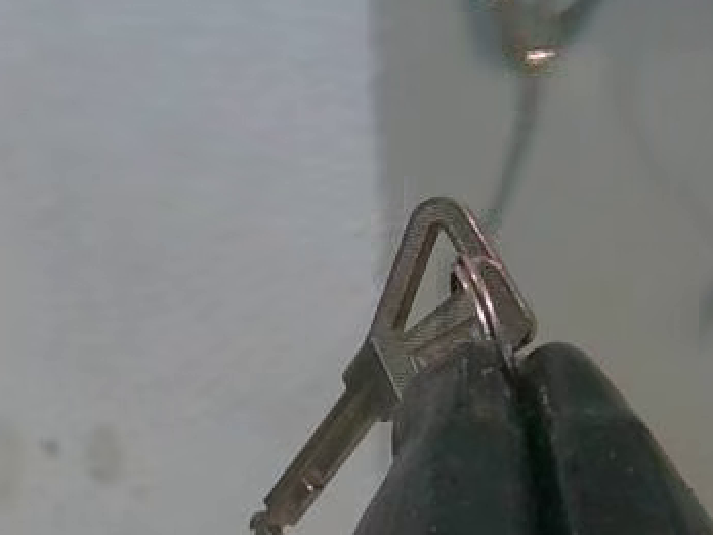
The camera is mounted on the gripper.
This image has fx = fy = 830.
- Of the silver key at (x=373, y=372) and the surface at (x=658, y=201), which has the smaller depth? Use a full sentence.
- In this photo, of the silver key at (x=373, y=372) and the surface at (x=658, y=201), the one closer to the camera is the silver key at (x=373, y=372).
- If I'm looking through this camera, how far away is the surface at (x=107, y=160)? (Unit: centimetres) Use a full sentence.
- Looking through the camera, the surface at (x=107, y=160) is about 30.2cm away.
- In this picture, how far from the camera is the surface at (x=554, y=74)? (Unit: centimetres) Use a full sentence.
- From the viewpoint of this photo, the surface at (x=554, y=74) is 18.1cm away.
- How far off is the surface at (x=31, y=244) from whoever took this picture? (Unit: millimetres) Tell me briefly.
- Measured from the camera, the surface at (x=31, y=244) is 343mm away.
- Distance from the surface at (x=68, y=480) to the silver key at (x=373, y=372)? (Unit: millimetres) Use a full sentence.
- Going straight from the silver key at (x=373, y=372) to the surface at (x=68, y=480) covers 271mm.
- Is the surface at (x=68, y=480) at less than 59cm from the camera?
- Yep.
